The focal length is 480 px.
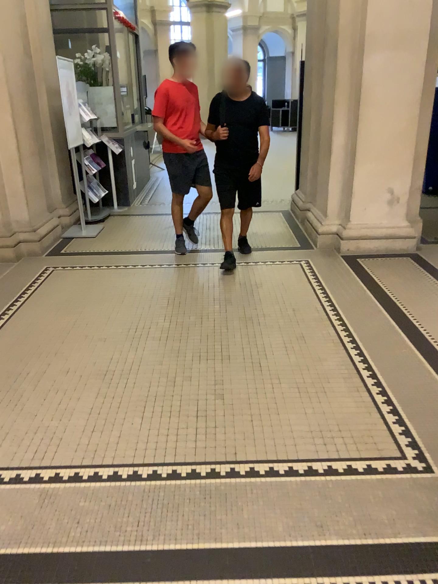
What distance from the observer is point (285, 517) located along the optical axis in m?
1.75

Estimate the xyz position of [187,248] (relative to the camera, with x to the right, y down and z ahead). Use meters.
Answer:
(-0.31, -0.37, 4.83)

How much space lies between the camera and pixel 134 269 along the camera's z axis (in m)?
4.33

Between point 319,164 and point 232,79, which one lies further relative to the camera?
point 319,164

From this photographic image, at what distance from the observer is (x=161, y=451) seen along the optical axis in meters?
2.10

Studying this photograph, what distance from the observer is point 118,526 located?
1.75 meters

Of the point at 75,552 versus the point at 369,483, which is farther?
the point at 369,483

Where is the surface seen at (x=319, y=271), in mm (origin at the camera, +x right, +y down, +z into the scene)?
(870, -121, 4160)

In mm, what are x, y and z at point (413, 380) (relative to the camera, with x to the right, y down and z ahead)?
(1031, 505, 2564)

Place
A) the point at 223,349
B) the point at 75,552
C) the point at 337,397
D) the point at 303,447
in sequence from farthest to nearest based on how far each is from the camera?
the point at 223,349
the point at 337,397
the point at 303,447
the point at 75,552

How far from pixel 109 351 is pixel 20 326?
0.78m

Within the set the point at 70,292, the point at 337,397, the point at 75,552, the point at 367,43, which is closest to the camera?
the point at 75,552

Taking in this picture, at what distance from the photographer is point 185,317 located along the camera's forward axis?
3365 millimetres

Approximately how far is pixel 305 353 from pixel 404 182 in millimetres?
2390

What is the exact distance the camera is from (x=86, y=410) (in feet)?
7.82

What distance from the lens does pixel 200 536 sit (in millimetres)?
1711

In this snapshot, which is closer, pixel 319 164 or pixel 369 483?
pixel 369 483

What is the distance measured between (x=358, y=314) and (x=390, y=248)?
1.49 metres

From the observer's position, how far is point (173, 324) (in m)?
3.27

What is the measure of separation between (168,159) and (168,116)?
15.8 inches

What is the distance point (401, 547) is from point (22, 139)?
14.5ft

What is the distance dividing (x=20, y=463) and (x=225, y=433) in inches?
35.0

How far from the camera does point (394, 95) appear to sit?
420cm
